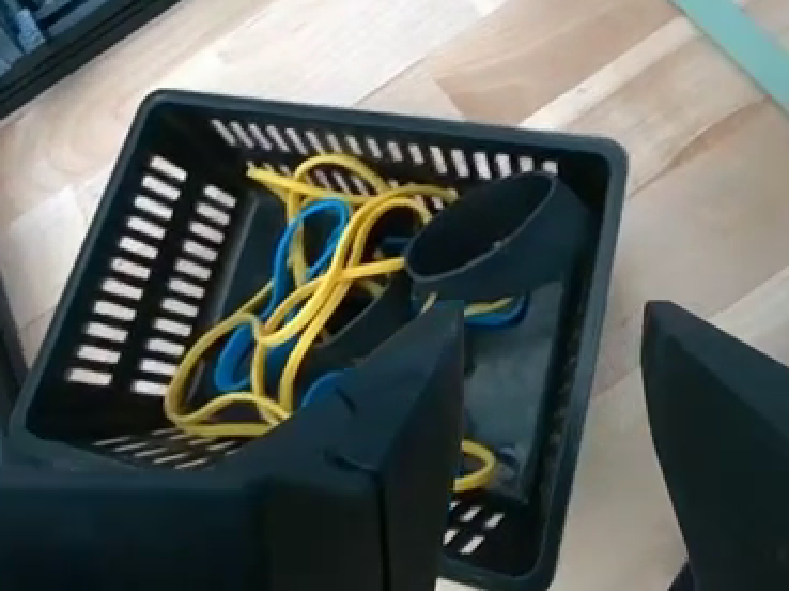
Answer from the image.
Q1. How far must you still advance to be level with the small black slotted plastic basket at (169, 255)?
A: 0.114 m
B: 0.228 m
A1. A

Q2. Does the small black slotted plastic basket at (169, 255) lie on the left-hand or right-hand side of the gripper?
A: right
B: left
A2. B

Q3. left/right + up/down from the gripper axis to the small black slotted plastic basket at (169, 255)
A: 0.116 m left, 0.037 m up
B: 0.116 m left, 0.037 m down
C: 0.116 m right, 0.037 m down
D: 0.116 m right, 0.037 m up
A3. B

